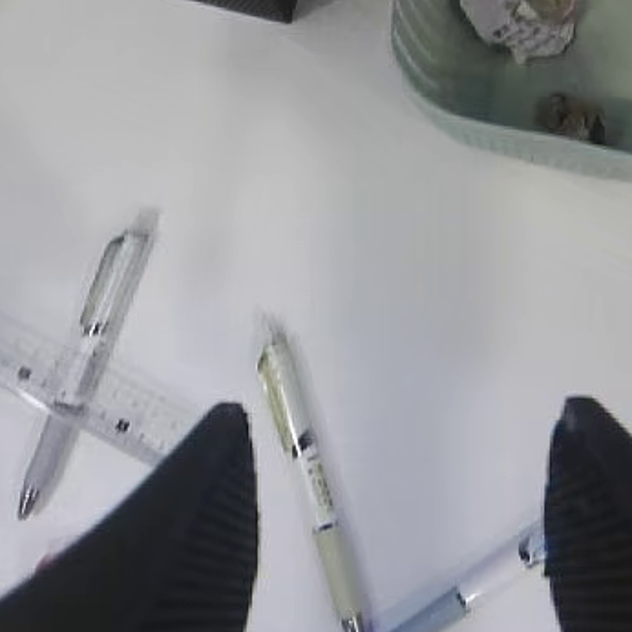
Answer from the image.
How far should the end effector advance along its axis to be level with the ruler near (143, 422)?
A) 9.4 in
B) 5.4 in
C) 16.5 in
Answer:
A)
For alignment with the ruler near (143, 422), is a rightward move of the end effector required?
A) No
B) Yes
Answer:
A)
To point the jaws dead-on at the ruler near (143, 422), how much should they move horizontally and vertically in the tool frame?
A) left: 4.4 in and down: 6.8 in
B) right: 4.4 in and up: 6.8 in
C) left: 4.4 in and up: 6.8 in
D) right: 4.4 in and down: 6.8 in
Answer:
A)
